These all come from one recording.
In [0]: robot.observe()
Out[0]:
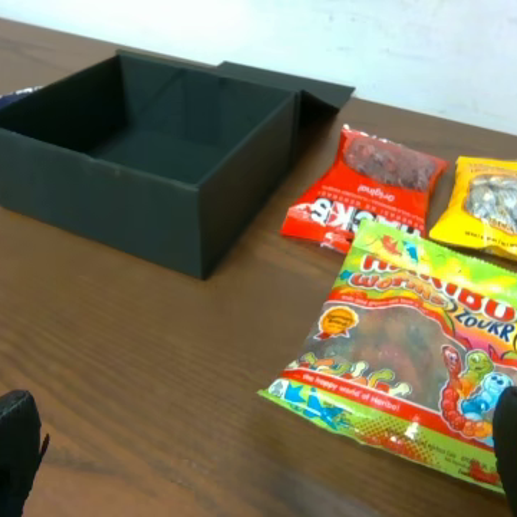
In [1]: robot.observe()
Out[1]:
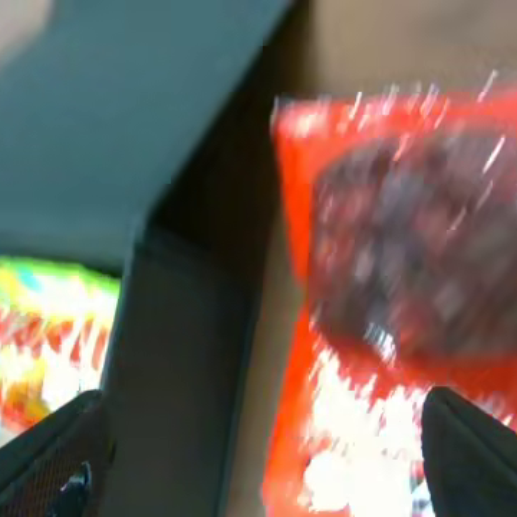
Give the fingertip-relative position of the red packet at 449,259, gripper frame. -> Right by 6.0 cm, up by 1.0 cm, forward by 6.1 cm.
